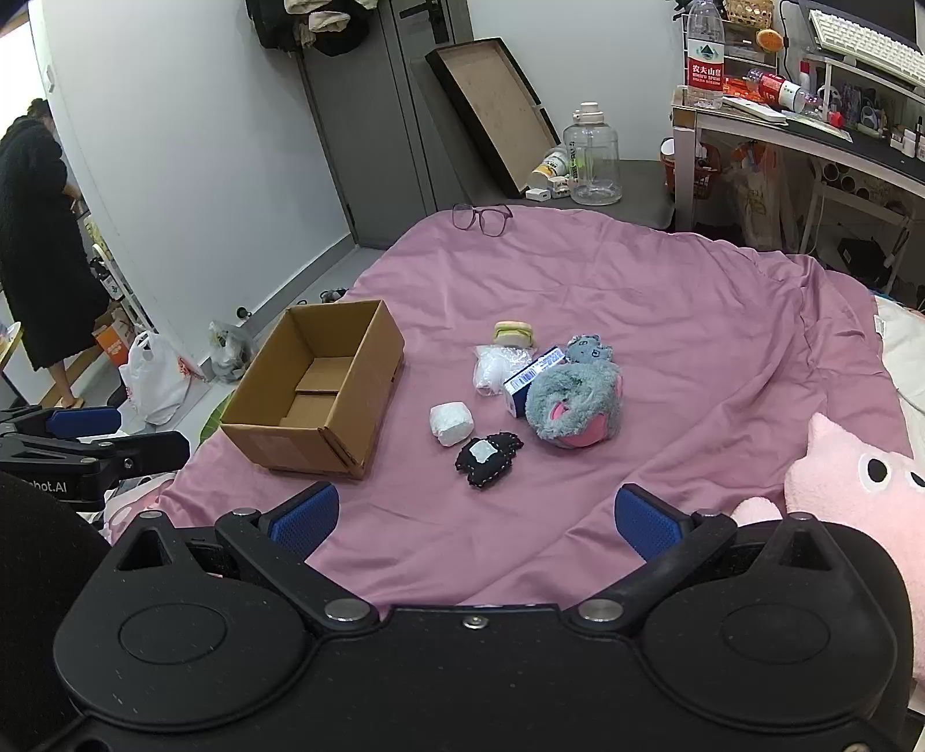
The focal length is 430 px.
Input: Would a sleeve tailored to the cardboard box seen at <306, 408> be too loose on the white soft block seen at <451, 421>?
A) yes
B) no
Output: A)
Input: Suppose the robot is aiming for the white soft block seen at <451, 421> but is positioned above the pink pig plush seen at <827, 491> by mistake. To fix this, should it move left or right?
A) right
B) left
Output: B)
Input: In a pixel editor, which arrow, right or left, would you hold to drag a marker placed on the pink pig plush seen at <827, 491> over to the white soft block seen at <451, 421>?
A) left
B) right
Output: A)
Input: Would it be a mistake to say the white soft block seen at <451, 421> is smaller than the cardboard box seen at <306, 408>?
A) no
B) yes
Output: A)
